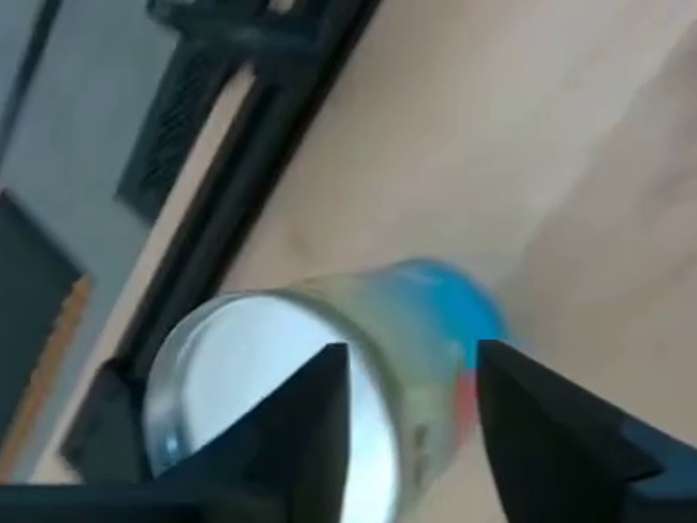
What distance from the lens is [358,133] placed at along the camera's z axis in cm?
23.0

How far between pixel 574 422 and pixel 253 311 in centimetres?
8.7

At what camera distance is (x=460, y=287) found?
200 millimetres

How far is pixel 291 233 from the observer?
248 mm

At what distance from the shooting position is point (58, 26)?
1.344 metres

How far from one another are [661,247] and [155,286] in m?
0.204

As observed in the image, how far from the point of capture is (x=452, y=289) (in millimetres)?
193

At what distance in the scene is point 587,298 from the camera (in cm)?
19.4

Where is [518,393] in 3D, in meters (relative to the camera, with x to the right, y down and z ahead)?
(0.025, 0.019, 0.084)

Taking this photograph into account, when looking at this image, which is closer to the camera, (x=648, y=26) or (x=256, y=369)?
(x=256, y=369)

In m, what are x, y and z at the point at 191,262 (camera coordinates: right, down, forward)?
(-0.068, 0.001, 0.257)

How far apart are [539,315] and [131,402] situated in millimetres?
186

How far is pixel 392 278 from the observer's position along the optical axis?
178mm

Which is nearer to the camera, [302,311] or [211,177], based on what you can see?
[302,311]

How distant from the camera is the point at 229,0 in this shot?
0.223 metres

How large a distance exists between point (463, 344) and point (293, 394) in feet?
0.321

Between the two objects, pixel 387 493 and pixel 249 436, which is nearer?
pixel 249 436
